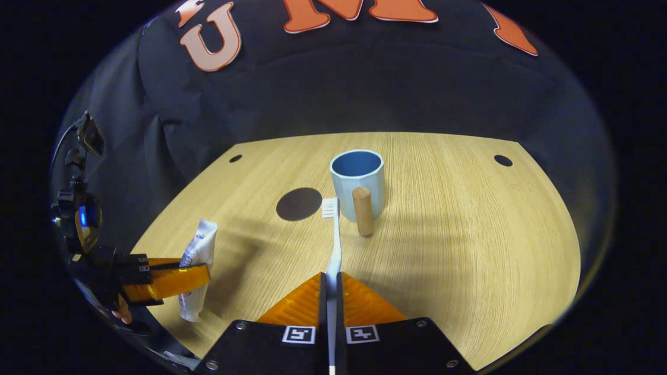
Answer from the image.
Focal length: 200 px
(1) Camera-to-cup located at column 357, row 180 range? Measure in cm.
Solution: 24.1 cm
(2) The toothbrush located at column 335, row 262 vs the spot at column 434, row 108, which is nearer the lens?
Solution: The toothbrush located at column 335, row 262
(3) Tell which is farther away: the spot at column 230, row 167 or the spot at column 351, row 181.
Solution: The spot at column 230, row 167
